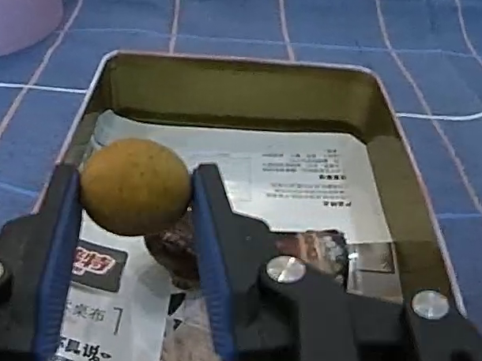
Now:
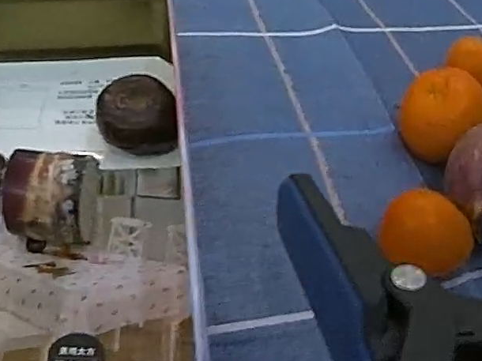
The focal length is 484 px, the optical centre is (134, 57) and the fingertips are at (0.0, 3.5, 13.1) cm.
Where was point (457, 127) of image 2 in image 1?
out of view
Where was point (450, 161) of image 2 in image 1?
out of view
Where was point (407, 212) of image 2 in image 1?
out of view
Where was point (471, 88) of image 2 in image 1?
out of view
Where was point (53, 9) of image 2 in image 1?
[256, 79]
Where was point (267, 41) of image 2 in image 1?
[434, 124]
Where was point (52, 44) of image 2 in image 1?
[246, 113]
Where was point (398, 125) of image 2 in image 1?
out of view
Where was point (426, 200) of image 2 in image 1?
out of view
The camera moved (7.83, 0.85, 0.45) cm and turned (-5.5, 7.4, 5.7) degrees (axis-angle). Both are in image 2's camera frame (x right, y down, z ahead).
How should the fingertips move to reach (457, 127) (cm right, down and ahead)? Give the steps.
Same point in image 1: out of view, so can't triangulate
Depth by eye ≈ 18.0 cm
Right of the camera ≈ 14.5 cm
Down from the camera ≈ 3.2 cm
From the fingertips = (right, down, depth) - fingertips = (14.5, 3.2, 18.0) - (0.0, 3.5, 13.1) = (14.5, -0.3, 4.9) cm
Is that point where the fingertips would close? no
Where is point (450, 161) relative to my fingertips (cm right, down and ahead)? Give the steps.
Same point in image 1: out of view, so can't triangulate
Depth by eye ≈ 16.5 cm
Right of the camera ≈ 13.0 cm
Down from the camera ≈ 4.3 cm
From the fingertips = (right, down, depth) - fingertips = (13.0, 4.3, 16.5) - (0.0, 3.5, 13.1) = (13.0, 0.8, 3.4) cm
Is that point where the fingertips would close? no
